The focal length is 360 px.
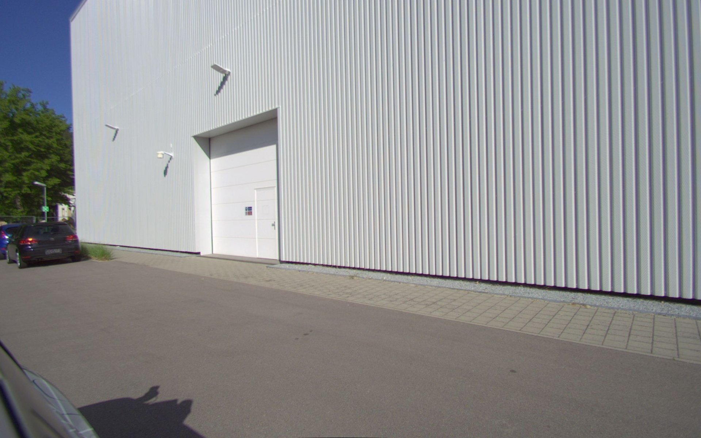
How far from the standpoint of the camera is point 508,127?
20.4ft

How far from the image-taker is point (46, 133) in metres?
35.9

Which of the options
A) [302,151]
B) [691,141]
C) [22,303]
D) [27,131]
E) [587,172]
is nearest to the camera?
[691,141]

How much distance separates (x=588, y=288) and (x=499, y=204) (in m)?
1.84

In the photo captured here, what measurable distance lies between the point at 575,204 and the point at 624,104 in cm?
150

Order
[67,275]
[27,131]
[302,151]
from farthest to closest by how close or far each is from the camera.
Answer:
[27,131] > [67,275] > [302,151]

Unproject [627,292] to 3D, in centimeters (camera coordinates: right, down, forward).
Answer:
(403, 104, 519)

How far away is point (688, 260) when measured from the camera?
480cm

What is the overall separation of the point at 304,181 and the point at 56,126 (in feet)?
132

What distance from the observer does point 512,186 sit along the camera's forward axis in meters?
6.19

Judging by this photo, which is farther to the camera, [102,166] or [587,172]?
[102,166]

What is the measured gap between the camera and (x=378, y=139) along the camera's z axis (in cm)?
805

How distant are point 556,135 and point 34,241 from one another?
49.1 feet

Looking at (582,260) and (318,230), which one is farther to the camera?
(318,230)

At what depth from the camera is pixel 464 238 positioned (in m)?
6.76

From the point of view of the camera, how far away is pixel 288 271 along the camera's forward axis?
367 inches

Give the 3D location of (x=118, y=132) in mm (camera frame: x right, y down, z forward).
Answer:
(-11548, -4241, 18605)

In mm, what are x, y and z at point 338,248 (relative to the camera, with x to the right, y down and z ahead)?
(-164, 716, 8824)

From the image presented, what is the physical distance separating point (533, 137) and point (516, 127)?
32 centimetres

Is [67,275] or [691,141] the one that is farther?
[67,275]

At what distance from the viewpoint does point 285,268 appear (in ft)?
31.3

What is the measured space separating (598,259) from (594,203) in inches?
32.3

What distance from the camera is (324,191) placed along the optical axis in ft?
29.9
